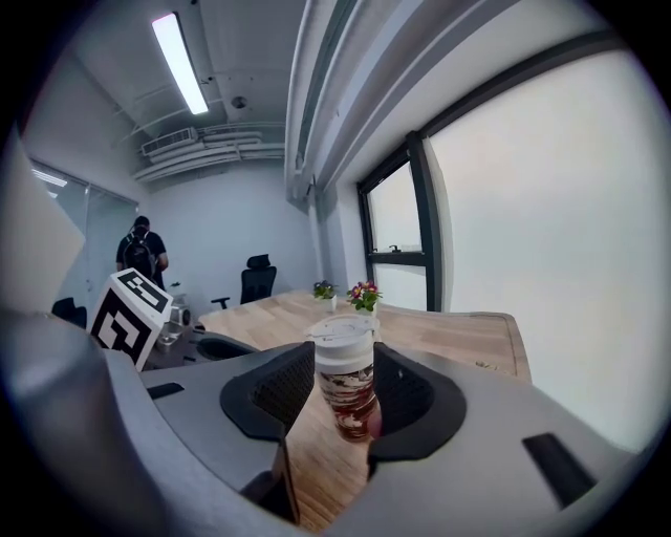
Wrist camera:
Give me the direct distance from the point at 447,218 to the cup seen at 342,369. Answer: approximately 1085 mm
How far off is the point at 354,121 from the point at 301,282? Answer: approximately 2416 mm
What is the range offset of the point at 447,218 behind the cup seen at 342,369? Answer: approximately 749 mm
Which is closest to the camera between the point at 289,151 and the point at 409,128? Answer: the point at 409,128
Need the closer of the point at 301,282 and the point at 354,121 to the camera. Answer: the point at 354,121
